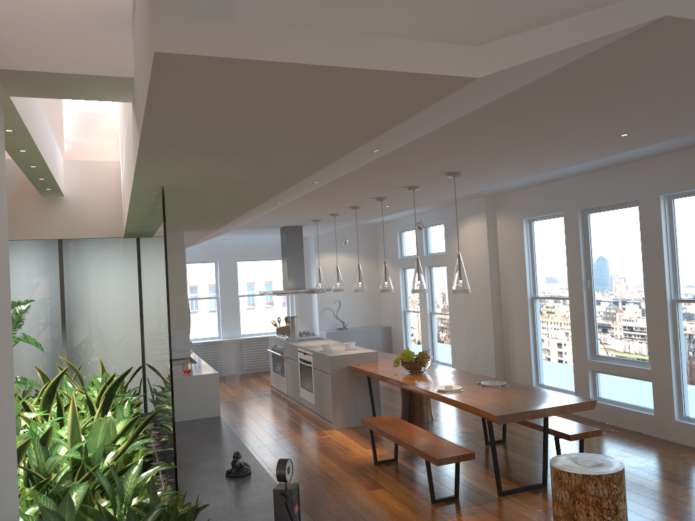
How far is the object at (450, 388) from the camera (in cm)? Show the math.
Edges: (436, 388), (462, 388)
Actual span ≈ 21.9 cm
Span in pixels = 462 - 436 = 26 px
Focal length ≈ 600 px
Distance = focal length × actual span / span in pixels = 600 × 21.9 / 26 = 505.4 cm
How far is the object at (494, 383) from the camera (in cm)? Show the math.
Edges: (479, 382), (507, 384)
Actual span ≈ 24.3 cm
Span in pixels = √((507 - 479)² + (384 - 382)²) = 28 px
Distance = focal length × actual span / span in pixels = 600 × 24.3 / 28 = 520.7 cm
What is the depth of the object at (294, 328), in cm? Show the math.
Edges: (293, 315), (294, 341)
Actual span ≈ 36.8 cm
Span in pixels = √((294 - 293)² + (341 - 315)²) = 26 px
Distance = focal length × actual span / span in pixels = 600 × 36.8 / 26 = 849.2 cm
